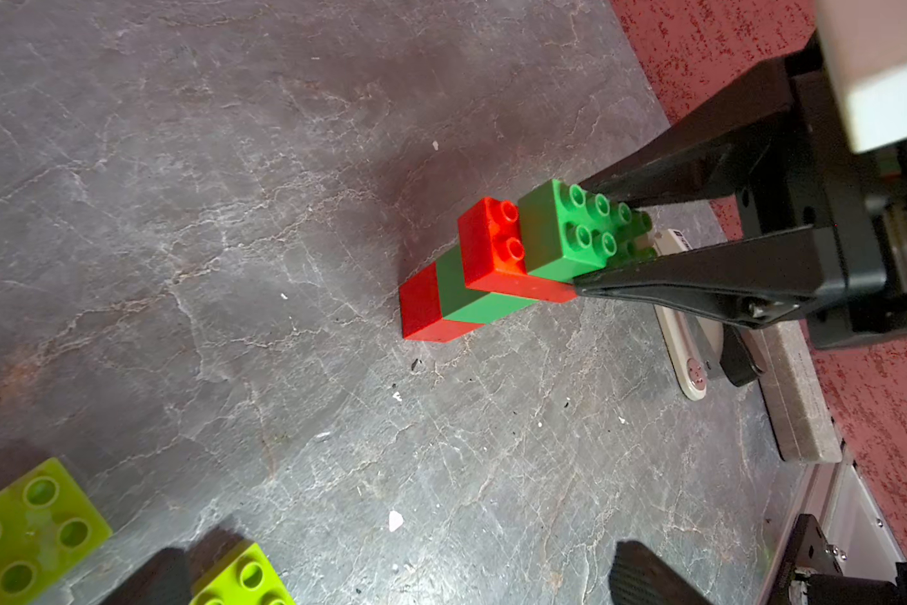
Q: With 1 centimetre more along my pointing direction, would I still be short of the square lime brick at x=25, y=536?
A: Yes
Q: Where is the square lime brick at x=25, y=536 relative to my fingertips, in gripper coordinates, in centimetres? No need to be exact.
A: It's 12 centimetres to the left, 3 centimetres down and 3 centimetres forward in the gripper's frame.
